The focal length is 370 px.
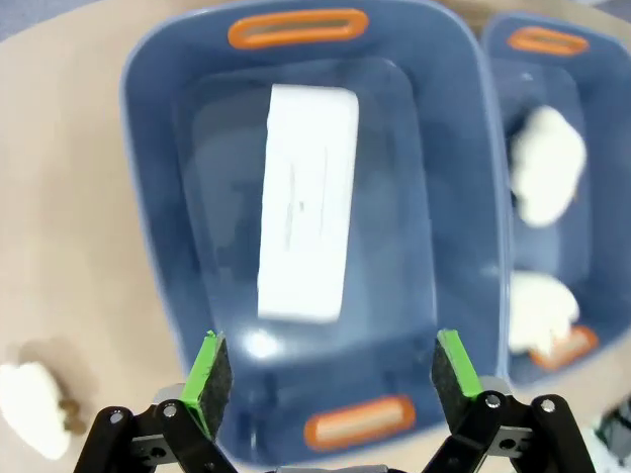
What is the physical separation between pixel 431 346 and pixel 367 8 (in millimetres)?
271

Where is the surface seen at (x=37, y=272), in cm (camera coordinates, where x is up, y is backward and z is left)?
(-3.0, -24.8, 23.7)

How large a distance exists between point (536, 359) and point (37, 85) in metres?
0.485

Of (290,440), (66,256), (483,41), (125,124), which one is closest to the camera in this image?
(125,124)

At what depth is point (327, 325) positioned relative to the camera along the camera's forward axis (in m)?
0.289

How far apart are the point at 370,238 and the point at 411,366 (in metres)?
0.119

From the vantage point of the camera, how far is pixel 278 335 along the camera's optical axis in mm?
283

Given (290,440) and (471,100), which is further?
(290,440)

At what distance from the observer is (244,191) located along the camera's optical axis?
0.863ft

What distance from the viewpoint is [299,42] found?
219mm

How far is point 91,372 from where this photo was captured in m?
0.268

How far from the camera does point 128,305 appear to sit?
0.267 m

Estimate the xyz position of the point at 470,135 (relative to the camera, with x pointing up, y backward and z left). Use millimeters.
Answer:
(65, -215, -99)

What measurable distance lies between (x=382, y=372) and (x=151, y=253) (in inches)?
8.47

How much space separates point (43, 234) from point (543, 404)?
33.7cm

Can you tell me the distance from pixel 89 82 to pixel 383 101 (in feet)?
0.775

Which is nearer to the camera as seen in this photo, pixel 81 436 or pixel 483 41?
pixel 483 41

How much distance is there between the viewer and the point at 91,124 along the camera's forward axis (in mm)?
242

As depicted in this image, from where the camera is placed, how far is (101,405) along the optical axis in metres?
0.274

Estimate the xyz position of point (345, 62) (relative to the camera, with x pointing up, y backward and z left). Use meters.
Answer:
(0.134, -0.259, -0.023)

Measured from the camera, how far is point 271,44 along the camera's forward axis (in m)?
0.215

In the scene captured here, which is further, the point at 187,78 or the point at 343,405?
the point at 343,405

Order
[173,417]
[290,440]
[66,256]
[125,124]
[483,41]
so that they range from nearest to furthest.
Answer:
[173,417] < [125,124] < [483,41] < [290,440] < [66,256]
